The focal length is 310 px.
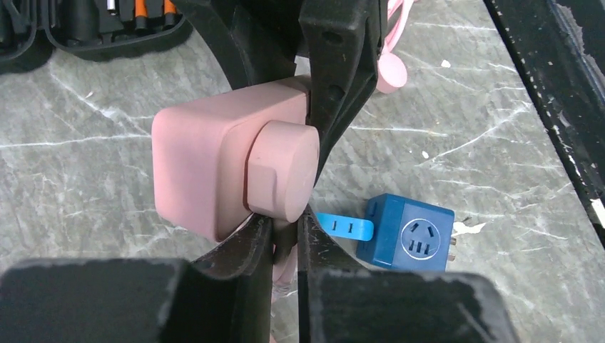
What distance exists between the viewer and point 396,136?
320 mm

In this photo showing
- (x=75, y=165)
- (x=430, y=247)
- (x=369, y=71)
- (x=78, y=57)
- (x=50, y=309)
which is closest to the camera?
(x=50, y=309)

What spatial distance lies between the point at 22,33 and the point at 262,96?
1.141ft

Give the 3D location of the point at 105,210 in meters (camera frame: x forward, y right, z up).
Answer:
(0.302, -0.194, -0.037)

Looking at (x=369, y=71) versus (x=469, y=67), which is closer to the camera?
(x=369, y=71)

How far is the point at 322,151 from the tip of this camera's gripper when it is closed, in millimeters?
42

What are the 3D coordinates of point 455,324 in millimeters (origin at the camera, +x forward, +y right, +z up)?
(31, 15, -15)

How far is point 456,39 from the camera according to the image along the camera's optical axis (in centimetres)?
34.1

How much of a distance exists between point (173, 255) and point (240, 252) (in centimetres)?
24.1

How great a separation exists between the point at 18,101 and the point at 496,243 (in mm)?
512

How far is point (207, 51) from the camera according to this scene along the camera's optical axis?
33.4cm

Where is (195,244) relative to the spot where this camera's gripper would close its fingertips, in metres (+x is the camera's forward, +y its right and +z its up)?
(0.149, -0.097, -0.051)

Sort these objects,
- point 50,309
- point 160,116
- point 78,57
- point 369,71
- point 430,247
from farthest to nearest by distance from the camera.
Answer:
point 78,57
point 430,247
point 369,71
point 160,116
point 50,309

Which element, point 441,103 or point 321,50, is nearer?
point 321,50

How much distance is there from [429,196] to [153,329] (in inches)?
12.38

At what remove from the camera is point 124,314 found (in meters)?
0.031

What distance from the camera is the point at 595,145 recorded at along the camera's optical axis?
32.0cm

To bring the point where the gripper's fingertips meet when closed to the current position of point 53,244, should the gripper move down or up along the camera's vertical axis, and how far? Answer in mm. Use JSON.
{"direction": "down", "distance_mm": 51}

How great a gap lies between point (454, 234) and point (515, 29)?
24.3 cm

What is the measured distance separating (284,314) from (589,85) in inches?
15.81

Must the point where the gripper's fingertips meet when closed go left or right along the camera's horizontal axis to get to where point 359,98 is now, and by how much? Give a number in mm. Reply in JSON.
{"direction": "right", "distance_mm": 41}

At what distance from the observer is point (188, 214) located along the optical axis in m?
0.106

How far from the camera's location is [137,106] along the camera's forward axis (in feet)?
1.055

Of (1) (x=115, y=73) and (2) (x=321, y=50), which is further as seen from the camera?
(1) (x=115, y=73)

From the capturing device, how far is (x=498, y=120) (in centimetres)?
32.5

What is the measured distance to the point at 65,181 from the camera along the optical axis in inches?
12.06

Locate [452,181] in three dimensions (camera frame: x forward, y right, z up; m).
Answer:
(0.313, 0.154, -0.009)
